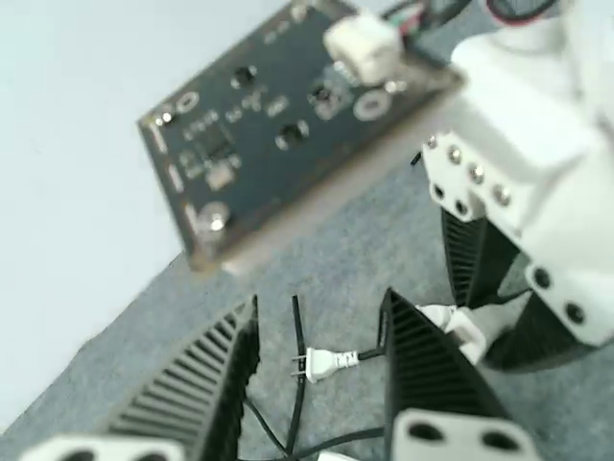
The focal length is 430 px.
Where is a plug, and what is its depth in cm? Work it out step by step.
Pixel: (322, 362)
Edge pixels: (324, 377), (326, 350)
Size in pixels = sqrt((326 - 324)^2 + (377 - 350)^2) = 27 px
Actual size: about 1.9 cm
Distance from the camera = focal length * actual size / size in pixels = 430 * 1.9 / 27 = 30.3 cm
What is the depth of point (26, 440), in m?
0.450
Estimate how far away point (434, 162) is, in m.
0.132
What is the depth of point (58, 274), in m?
0.466
